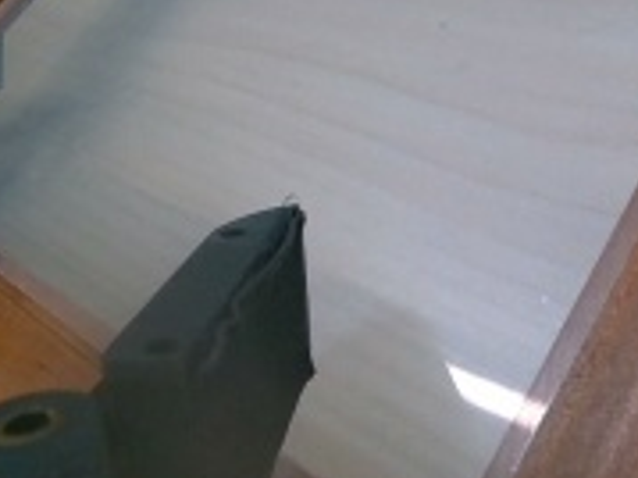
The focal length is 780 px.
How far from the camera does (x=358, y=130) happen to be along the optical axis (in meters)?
0.192

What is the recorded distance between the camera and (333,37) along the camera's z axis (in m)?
0.217

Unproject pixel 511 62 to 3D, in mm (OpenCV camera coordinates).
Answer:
(44, -41, 172)

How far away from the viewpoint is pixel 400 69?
0.194 m

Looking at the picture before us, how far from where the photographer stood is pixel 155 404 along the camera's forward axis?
0.072 m

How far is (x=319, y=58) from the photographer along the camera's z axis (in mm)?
216

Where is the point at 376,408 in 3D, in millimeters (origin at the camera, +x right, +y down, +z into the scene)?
(11, 31, 145)

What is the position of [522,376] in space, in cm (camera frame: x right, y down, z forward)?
(3.3, 2.3, 12.5)

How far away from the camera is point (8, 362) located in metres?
0.133

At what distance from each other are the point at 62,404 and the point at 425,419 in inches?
3.00

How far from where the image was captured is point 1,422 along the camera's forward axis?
0.231ft

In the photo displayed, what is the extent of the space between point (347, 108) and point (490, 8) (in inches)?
1.72

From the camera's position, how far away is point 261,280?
83 millimetres

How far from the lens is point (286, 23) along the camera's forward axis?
233mm
